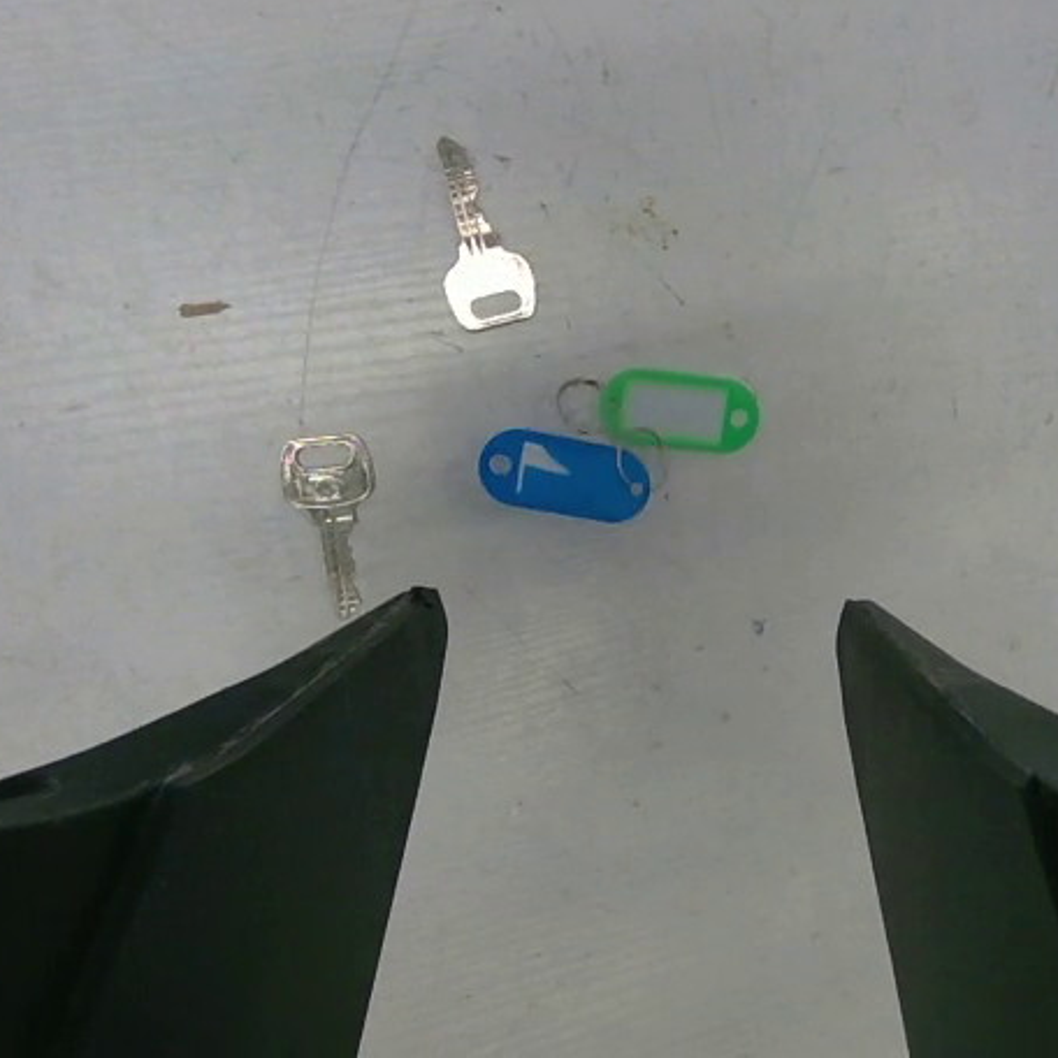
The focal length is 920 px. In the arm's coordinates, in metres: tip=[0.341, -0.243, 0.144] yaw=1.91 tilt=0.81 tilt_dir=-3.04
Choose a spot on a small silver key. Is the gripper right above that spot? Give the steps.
Small silver key: pixel (332, 483)
Going straight down, the gripper lands at: (550, 525)
Error right in the image: about -0.061 m
Error up in the image: about 0.013 m
Image right, in the arm's axes = (cos(yaw), sin(yaw)) = (cos(1.91), sin(1.91)) = (-0.333, 0.943)
Image up, in the arm's axes = (-sin(yaw), cos(yaw)) = (-0.943, -0.333)
Move = error right * image right + error up * image up = -0.061 * (-0.333, 0.943) + 0.013 * (-0.943, -0.333) = (0.008, -0.062) m
Target = tip + move = (0.341, -0.243) + (0.008, -0.062) = (0.349, -0.305) m
Length of the move = sqrt(0.008^2 + (-0.062)^2) = 0.063 m
Lined up (within 0.02 m)? 0.063 >= 0.02, so no
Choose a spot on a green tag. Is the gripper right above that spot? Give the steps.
Green tag: pixel (674, 409)
Going straight down, the gripper lands at: (550, 525)
Error right in the image: about 0.038 m
Error up in the image: about 0.034 m
Image right, in the arm's axes = (cos(yaw), sin(yaw)) = (cos(1.91), sin(1.91)) = (-0.333, 0.943)
Image up, in the arm's axes = (-sin(yaw), cos(yaw)) = (-0.943, -0.333)
Move = error right * image right + error up * image up = 0.038 * (-0.333, 0.943) + 0.034 * (-0.943, -0.333) = (-0.045, 0.025) m
Target = tip + move = (0.341, -0.243) + (-0.045, 0.025) = (0.296, -0.218) m
Length of the move = sqrt((-0.045)^2 + 0.025^2) = 0.051 m
Lined up (within 0.02 m)? 0.051 >= 0.02, so no
